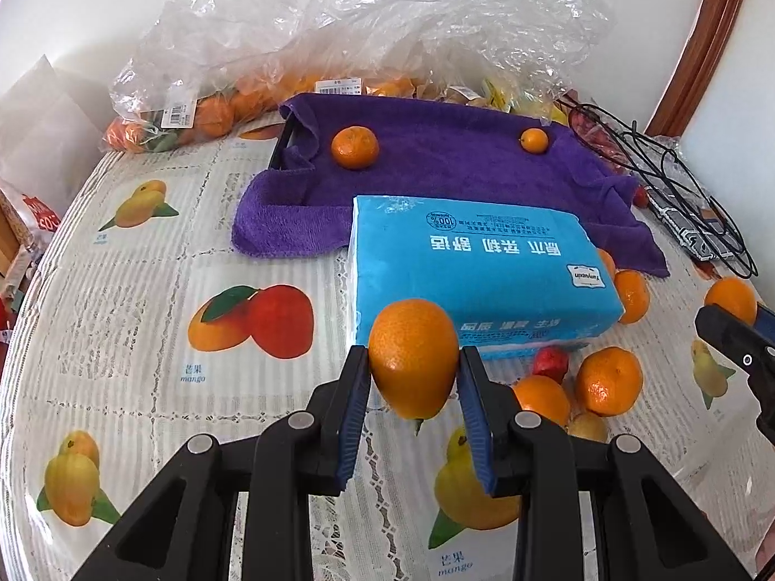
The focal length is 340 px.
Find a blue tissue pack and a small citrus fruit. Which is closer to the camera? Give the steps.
Blue tissue pack: at (521, 281), depth ~ 16.7 cm
Small citrus fruit: at (355, 145), depth ~ 27.7 cm
Comparison: 16.7 < 27.7
Closer to the camera: blue tissue pack
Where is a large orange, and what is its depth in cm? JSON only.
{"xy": [610, 375], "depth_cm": 16.4}
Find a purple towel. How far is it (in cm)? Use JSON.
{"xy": [438, 148], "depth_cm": 35.0}
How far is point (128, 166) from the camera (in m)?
0.267
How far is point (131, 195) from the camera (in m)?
0.240
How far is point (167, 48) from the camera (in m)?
0.197
